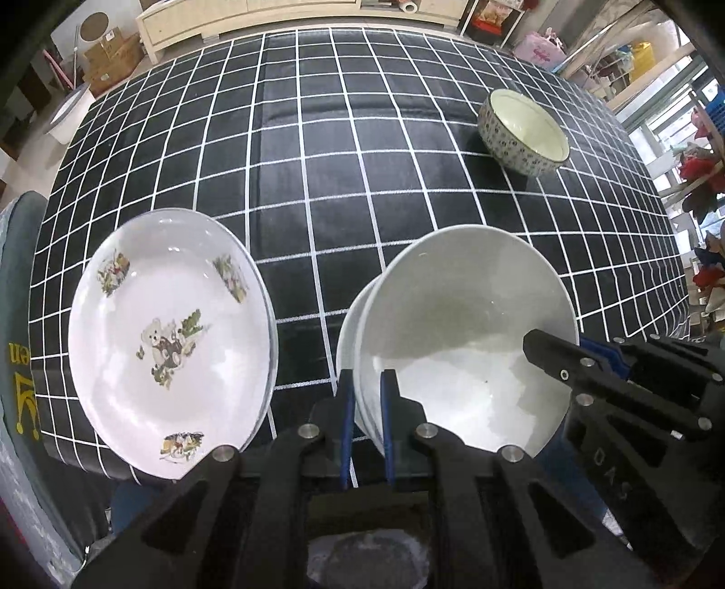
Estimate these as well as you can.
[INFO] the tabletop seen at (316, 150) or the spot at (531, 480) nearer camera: spot at (531, 480)
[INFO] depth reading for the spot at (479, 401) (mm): 157
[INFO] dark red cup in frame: 0
